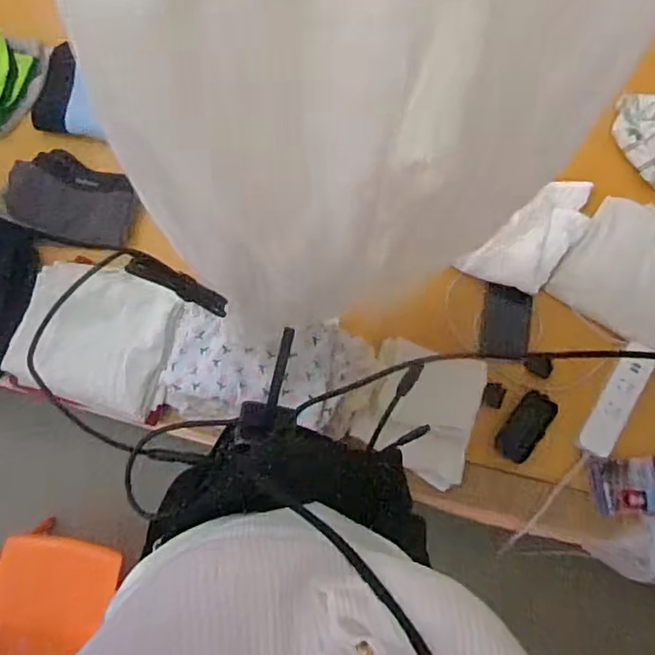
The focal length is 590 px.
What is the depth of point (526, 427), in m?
0.877
